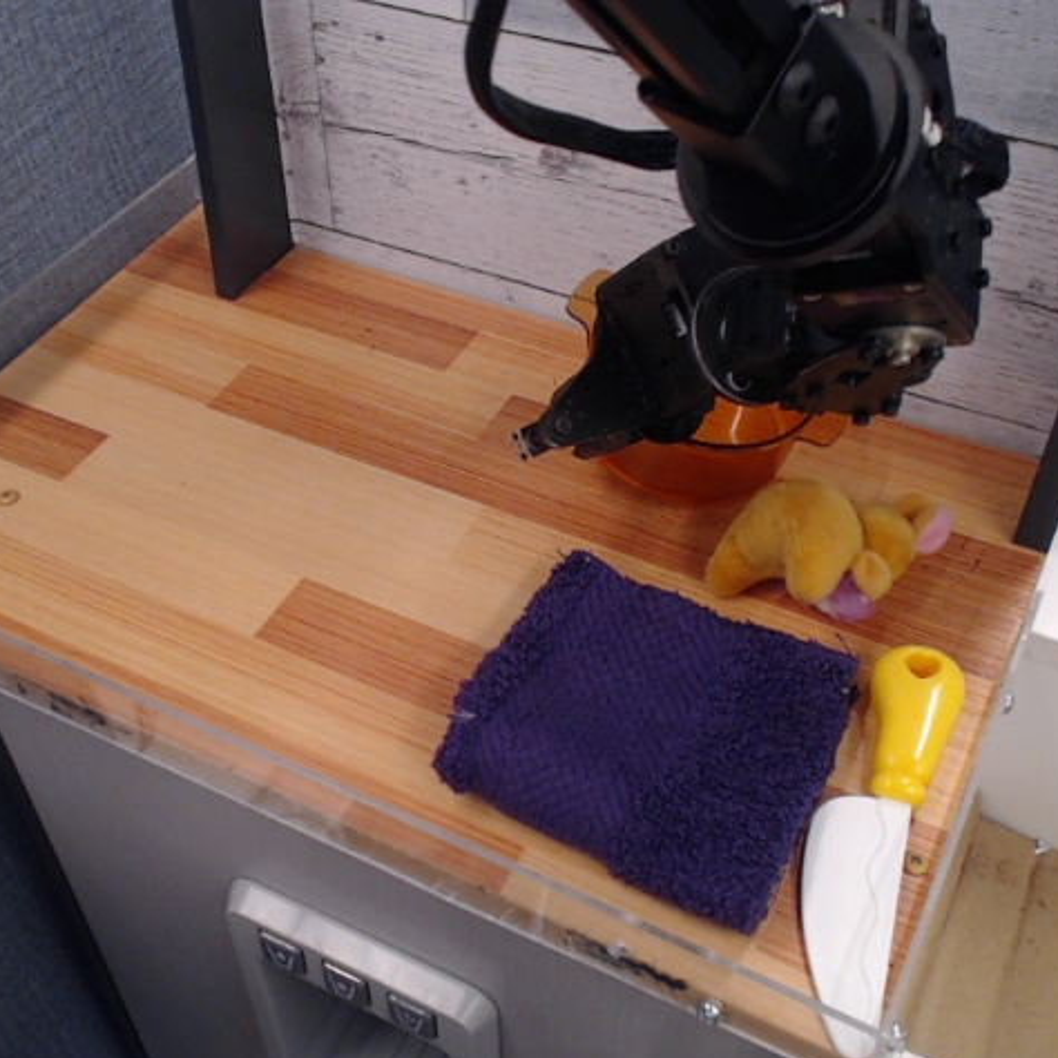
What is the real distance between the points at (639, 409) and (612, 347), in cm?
2.1
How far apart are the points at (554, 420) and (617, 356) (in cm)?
3.1
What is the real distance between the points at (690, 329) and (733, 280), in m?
0.019
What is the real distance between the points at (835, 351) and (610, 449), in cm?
12.3
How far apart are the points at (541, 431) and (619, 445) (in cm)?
3.6
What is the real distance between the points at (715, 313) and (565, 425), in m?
0.058
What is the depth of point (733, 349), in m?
0.375
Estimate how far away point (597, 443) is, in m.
0.446
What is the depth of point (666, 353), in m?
0.402
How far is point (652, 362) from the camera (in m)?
0.411
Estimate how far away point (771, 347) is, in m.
0.356
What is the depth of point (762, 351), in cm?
36.0
